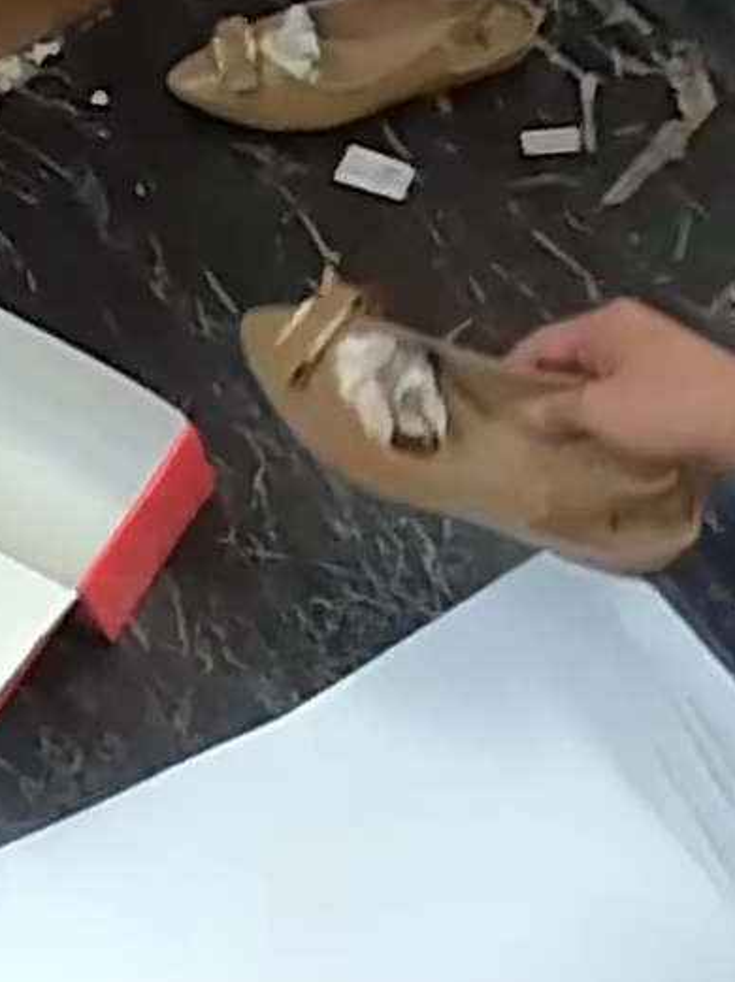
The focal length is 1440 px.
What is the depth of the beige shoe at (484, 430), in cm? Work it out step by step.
Opposite edges: (241, 325), (688, 549)
Physical size across the view ≈ 25.5 cm
Apparent size = √((688 − 241)² + (549 − 325)²) = 500 px
Distance from the camera = focal length × physical size / apparent size = 1440 × 25.5 / 500 = 73.4 cm
